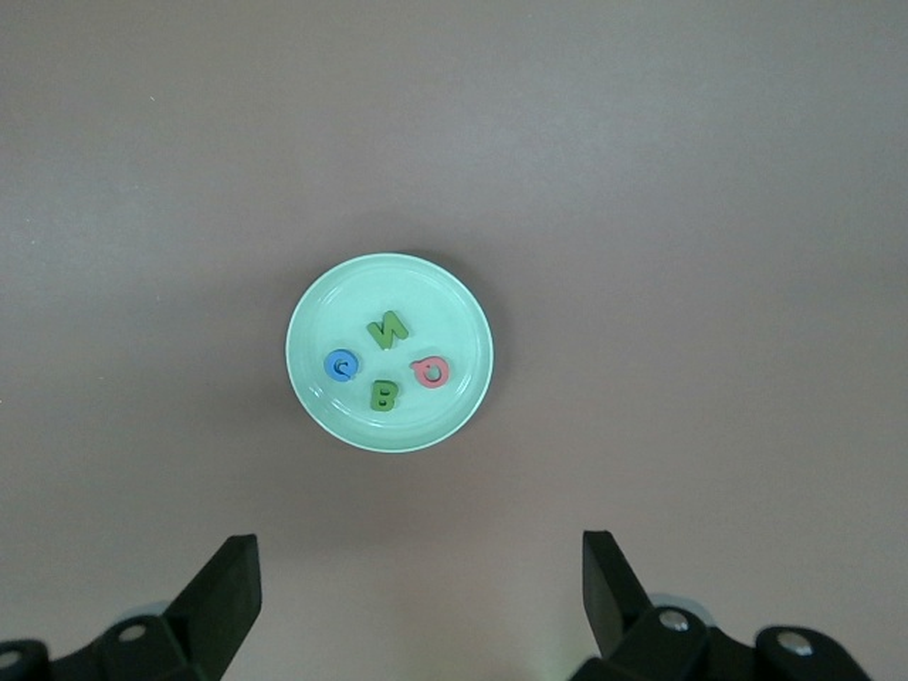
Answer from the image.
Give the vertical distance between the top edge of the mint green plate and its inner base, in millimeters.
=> Around 22 mm
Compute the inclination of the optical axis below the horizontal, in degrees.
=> Around 76 deg
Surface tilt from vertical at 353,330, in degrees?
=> Around 89 deg
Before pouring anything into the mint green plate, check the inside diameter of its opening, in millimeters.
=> Around 187 mm
